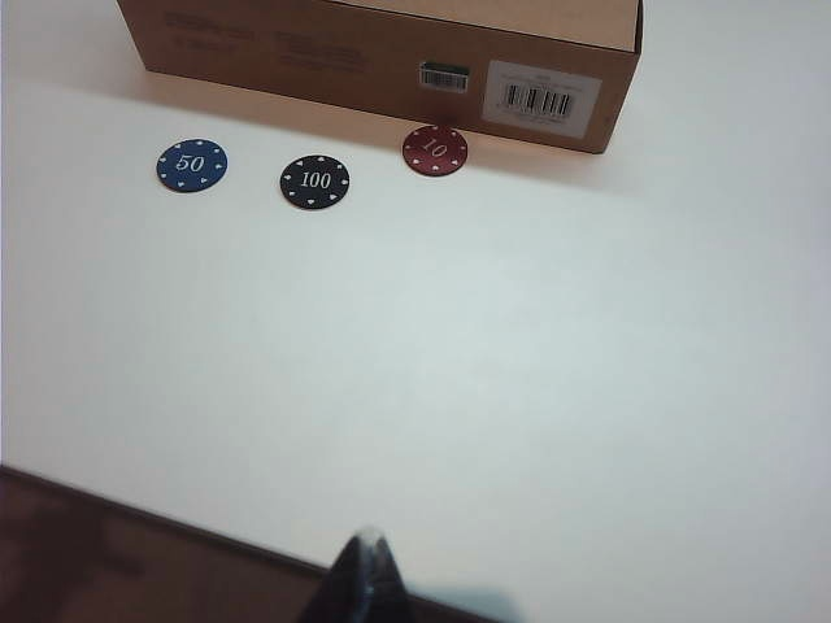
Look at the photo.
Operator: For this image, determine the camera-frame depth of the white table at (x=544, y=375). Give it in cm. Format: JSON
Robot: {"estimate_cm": 27.6}
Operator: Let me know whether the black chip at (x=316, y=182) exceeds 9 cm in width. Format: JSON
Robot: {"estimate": false}
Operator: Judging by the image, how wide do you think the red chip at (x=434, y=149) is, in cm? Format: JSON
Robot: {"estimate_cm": 3.7}
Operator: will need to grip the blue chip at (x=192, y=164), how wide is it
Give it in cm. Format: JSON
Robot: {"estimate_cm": 3.9}
